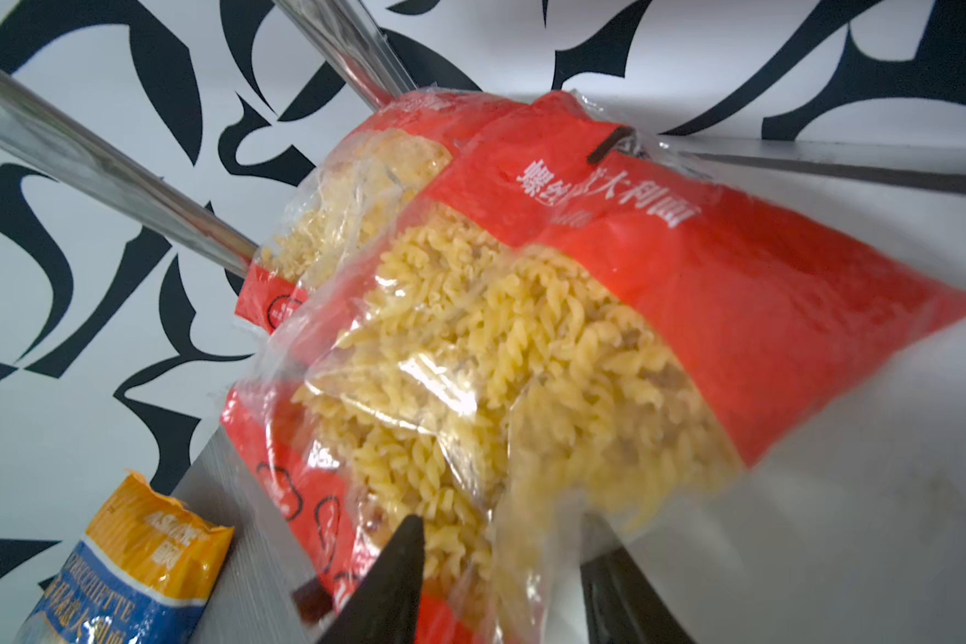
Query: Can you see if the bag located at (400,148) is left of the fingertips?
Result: yes
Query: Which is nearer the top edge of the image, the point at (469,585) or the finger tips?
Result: The finger tips are closer to the top edge than the point at (469,585).
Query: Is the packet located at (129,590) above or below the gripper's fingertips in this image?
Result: The packet located at (129,590) appears below the gripper's fingertips in the image.
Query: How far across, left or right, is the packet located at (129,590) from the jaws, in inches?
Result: Measured sideways from the fingers, the position of the packet located at (129,590) is 11.5 in left.
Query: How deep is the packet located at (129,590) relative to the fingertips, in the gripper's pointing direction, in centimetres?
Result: The remaining forward travel before the fingers are even with the packet located at (129,590) is 11.0 cm.
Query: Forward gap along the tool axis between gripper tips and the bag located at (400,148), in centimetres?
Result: The forward offset of the bag located at (400,148) from the gripper's fingertips along the tool axis is 15.4 cm.
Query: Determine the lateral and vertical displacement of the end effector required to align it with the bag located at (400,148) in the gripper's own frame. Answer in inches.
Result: The sideways and vertical offset from the gripper's axis to the bag located at (400,148) is 2.1 in left and 2.9 in up.
